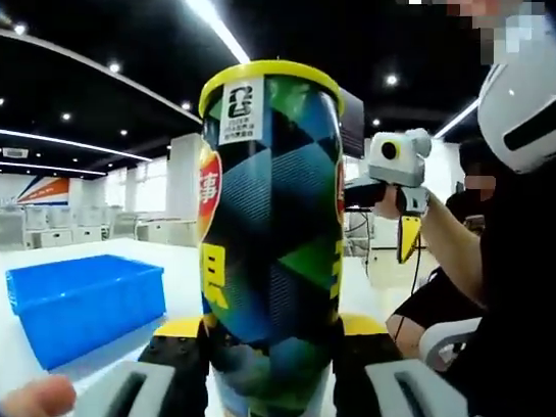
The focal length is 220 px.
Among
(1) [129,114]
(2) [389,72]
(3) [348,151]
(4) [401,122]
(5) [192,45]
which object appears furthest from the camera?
(4) [401,122]

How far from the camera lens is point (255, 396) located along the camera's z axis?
0.065 metres

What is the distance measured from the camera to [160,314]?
25.1cm

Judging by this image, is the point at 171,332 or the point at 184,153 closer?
the point at 171,332

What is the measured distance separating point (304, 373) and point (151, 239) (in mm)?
2981

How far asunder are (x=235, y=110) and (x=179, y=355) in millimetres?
95

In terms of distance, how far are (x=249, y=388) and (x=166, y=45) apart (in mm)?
2922

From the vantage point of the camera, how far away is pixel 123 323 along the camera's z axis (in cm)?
18.4

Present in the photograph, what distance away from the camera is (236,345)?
69 mm

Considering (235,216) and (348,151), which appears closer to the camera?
(235,216)

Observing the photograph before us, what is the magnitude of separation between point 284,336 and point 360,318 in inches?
1.79

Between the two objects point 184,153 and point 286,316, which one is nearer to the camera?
point 286,316

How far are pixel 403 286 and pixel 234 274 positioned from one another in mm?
2711

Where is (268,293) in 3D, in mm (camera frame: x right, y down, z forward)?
(-3, 28, 68)

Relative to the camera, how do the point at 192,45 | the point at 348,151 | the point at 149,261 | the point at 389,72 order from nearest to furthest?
the point at 149,261, the point at 348,151, the point at 192,45, the point at 389,72

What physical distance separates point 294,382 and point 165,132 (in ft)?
16.476

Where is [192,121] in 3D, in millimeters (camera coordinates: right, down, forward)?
(-1691, -1750, 3795)

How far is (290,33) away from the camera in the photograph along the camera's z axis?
1.828 metres

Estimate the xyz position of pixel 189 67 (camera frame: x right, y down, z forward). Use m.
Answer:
(-1.179, -1.910, 2.273)

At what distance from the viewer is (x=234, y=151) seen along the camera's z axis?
7.1cm

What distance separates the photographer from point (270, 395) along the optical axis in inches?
2.54

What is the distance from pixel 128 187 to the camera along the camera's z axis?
198.30 inches

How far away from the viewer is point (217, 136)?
2.95 inches
